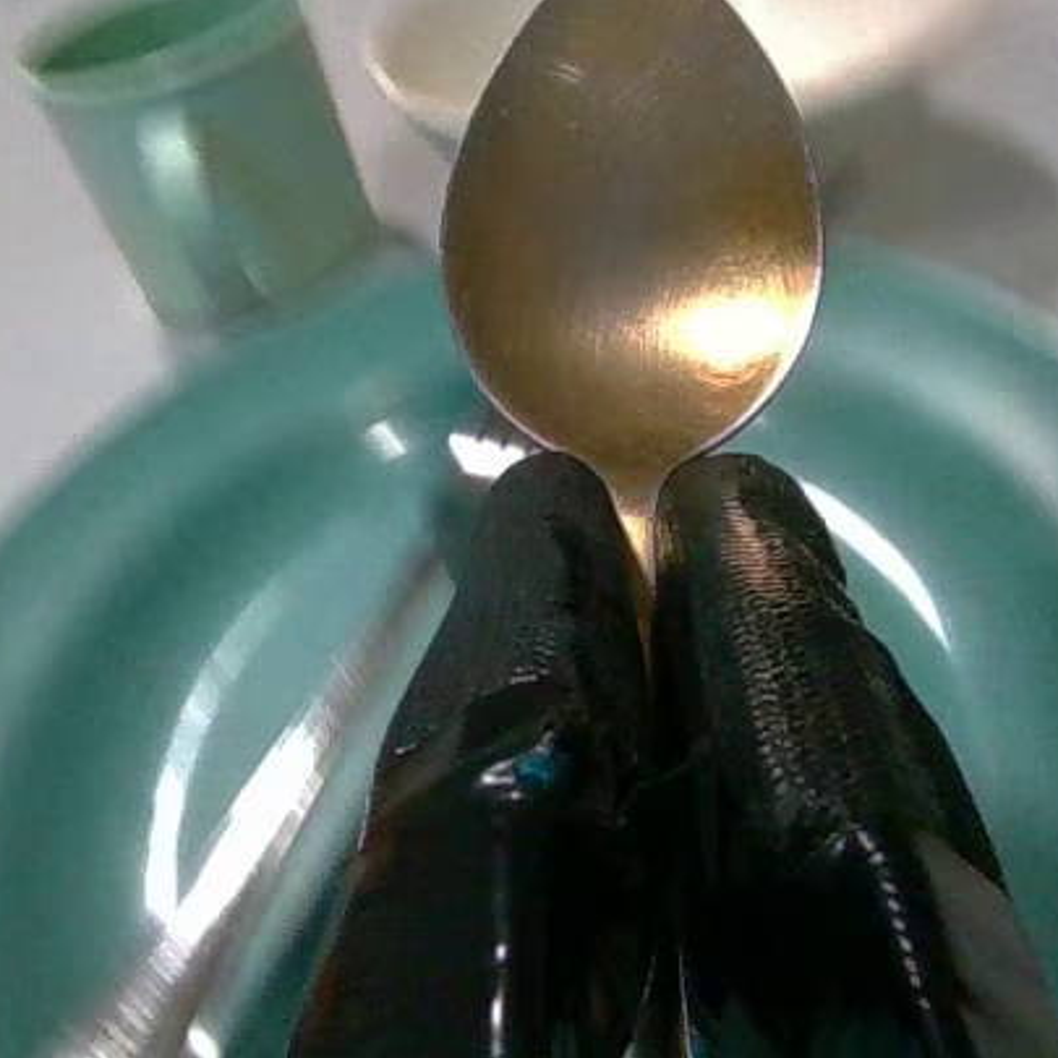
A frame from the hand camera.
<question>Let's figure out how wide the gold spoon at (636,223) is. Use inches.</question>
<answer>Approximately 1.8 inches.</answer>
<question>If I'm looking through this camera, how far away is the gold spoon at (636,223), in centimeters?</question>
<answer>Approximately 11.9 centimeters.</answer>
